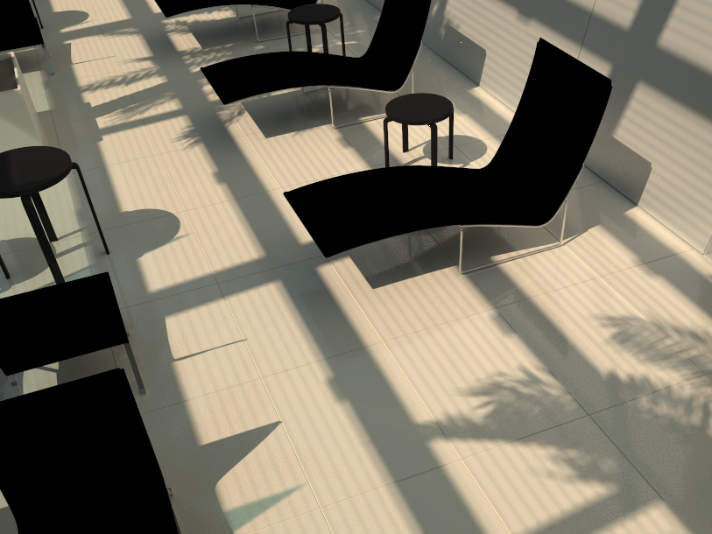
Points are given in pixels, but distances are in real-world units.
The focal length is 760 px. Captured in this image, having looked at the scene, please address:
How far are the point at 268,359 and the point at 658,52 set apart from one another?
3647mm

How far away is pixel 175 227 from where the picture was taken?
6.35m

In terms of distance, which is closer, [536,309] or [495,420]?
[495,420]

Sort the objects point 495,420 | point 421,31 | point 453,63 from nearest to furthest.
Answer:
point 495,420
point 421,31
point 453,63

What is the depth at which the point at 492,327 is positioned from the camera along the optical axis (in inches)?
197

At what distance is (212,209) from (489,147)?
2.50m

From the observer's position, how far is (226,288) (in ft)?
18.3

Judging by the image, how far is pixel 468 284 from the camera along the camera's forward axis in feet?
17.8

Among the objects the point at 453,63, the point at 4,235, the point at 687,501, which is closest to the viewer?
the point at 687,501

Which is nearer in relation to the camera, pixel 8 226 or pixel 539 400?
pixel 539 400

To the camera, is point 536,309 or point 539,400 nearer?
point 539,400

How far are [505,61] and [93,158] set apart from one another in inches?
156

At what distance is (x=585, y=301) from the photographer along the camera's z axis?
517 cm

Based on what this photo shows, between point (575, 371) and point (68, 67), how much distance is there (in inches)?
284

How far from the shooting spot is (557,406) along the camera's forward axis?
4.35m

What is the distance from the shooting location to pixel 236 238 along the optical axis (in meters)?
6.14

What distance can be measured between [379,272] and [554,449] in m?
2.03

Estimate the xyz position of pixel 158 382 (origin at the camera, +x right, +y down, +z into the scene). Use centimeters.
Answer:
(-123, 72, 478)

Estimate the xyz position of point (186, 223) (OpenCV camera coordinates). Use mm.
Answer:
(-1348, -326, 6378)

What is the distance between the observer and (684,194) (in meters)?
5.69

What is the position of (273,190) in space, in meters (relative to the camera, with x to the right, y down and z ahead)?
(-0.69, -0.62, 6.74)

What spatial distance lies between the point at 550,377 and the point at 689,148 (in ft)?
7.21

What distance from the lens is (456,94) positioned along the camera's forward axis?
8.14 m
